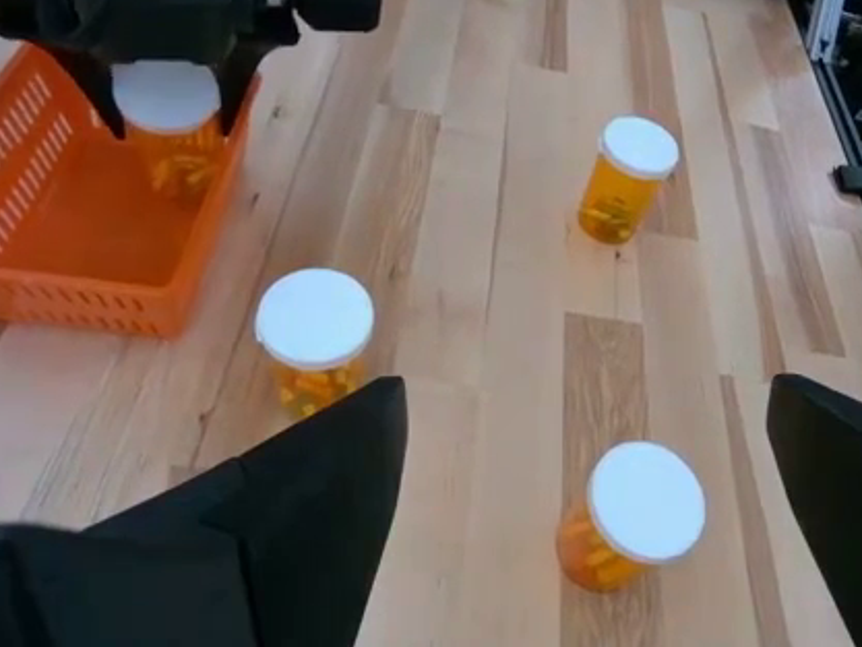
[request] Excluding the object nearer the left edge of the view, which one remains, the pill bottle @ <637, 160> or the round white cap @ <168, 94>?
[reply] the pill bottle
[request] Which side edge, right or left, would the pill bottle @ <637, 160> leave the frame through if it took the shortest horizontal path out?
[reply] right
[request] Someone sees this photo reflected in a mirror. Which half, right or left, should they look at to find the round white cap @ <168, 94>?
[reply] right
